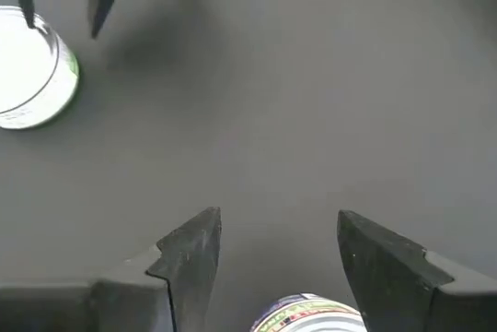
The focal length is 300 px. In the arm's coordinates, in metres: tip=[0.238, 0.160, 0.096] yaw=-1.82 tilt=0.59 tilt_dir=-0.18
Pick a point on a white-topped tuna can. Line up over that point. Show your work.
White-topped tuna can: at (13, 65)
Where the gripper would land: (276, 228)
Gap right in the image ≈ -0.183 m
Gap up in the image ≈ 0.110 m
Image right, in the arm's axes = (cos(yaw), sin(yaw)) = (cos(-1.82), sin(-1.82)) = (-0.247, -0.969)
Image up, in the arm's axes = (-sin(yaw), cos(yaw)) = (0.969, -0.247)
Move = gap right × image right + gap up × image up = -0.183 × (-0.247, -0.969) + 0.110 × (0.969, -0.247) = (0.152, 0.150) m
Goal = tip + move = (0.238, 0.160) + (0.152, 0.150) = (0.390, 0.310) m
Distance to move = √(0.152² + 0.150²) = 0.214 m
Lined up before the move (within 0.02 m)? 0.214 ≥ 0.02, so no
